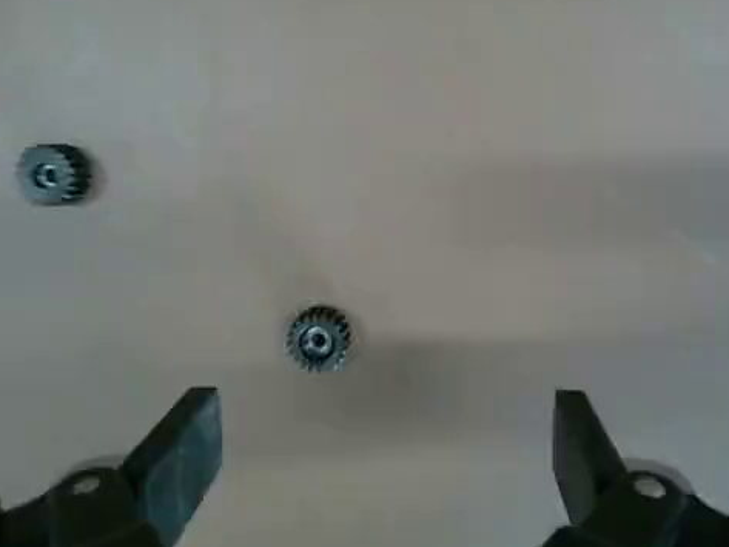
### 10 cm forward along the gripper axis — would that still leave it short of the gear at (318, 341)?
No.

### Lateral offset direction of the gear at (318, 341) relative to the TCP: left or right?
The gear at (318, 341)? left.

